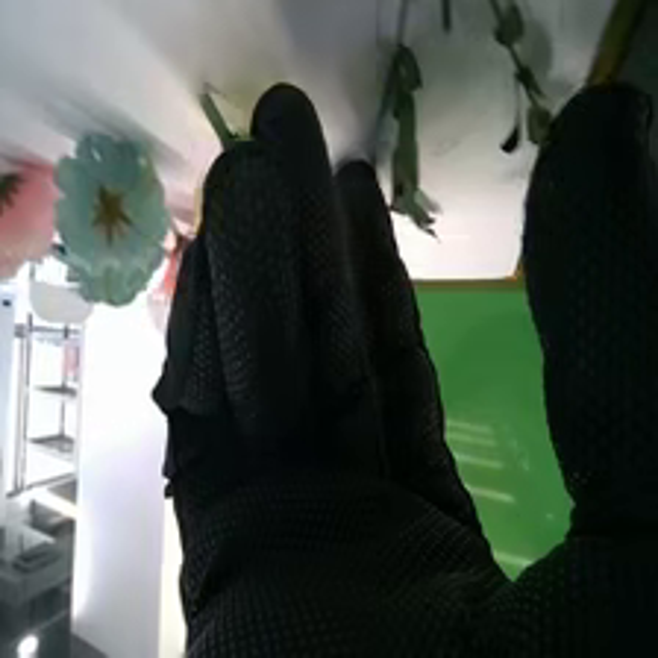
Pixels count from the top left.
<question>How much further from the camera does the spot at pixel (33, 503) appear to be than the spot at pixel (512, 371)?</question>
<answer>2.87 metres</answer>
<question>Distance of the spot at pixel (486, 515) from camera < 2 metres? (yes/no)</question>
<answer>yes</answer>
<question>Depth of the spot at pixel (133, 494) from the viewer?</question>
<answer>2.71 metres</answer>
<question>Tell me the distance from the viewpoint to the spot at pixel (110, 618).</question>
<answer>2.74 metres</answer>
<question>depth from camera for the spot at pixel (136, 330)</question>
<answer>2.75 metres</answer>
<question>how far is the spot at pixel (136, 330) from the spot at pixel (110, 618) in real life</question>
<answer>1.37 metres</answer>
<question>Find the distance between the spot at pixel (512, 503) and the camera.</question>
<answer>1.04 metres</answer>
